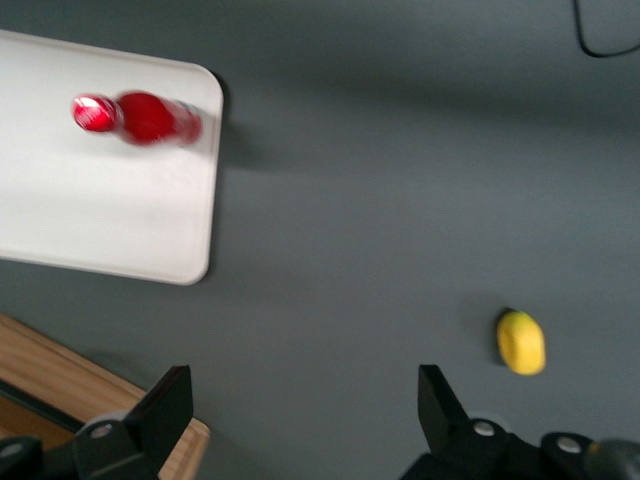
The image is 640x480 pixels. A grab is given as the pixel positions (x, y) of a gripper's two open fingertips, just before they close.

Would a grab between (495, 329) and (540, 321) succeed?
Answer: Yes

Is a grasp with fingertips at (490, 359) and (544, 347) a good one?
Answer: Yes

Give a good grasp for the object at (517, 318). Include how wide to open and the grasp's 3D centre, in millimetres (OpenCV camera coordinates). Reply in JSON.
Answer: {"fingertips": [[488, 346], [545, 339]], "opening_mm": 78, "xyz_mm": [257, 137, 512]}

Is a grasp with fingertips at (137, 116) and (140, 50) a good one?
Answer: No

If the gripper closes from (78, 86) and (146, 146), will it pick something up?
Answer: Yes

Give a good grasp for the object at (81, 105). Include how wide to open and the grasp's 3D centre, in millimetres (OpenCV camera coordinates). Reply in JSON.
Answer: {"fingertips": [[123, 150], [125, 86]], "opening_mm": 50, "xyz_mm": [-162, -98, 309]}

